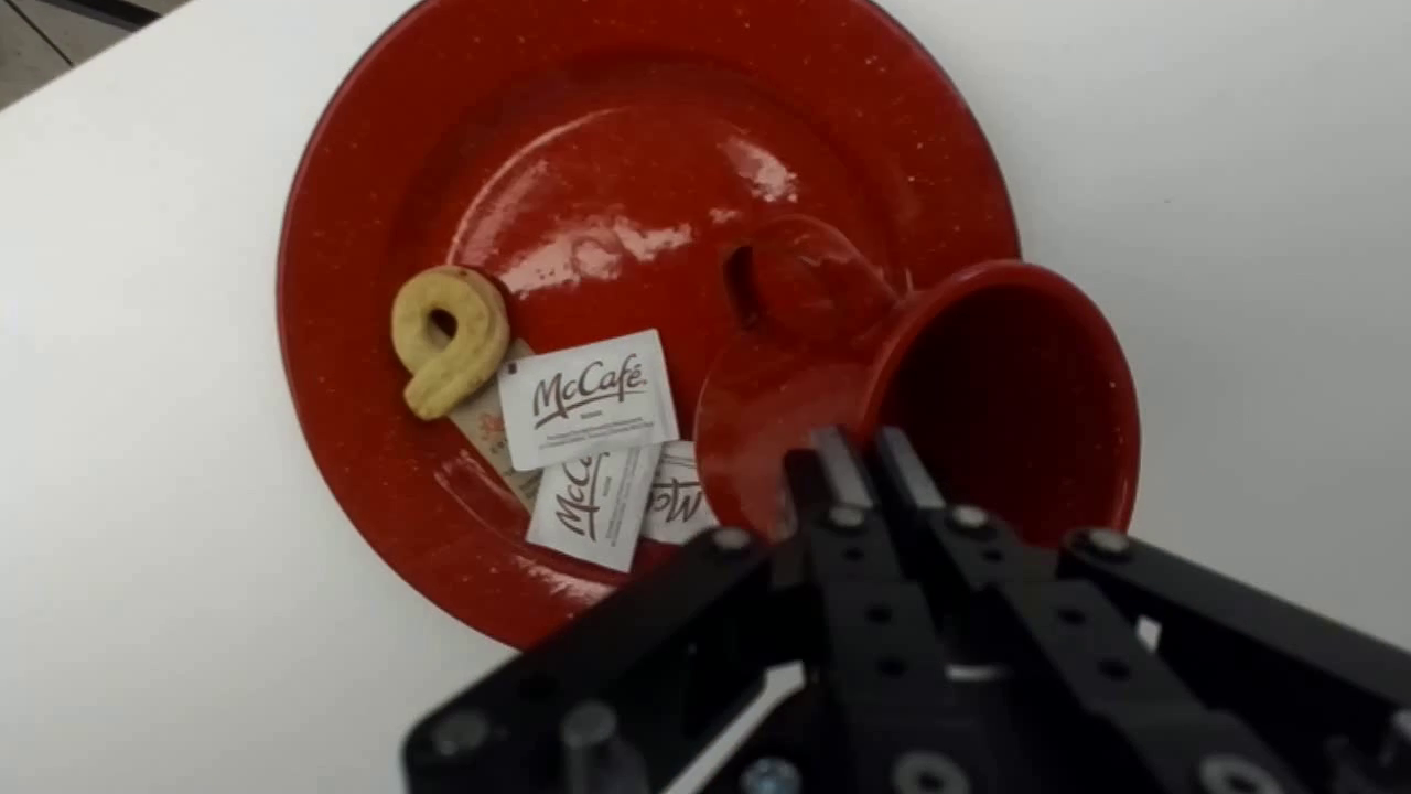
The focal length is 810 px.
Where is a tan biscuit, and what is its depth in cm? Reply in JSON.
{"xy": [476, 336], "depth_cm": 29.1}
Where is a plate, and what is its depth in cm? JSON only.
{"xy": [618, 143], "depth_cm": 28.6}
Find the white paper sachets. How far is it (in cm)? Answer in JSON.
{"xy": [591, 398], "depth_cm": 30.0}
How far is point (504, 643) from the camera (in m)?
0.317
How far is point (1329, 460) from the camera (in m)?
0.297
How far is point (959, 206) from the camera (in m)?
0.266
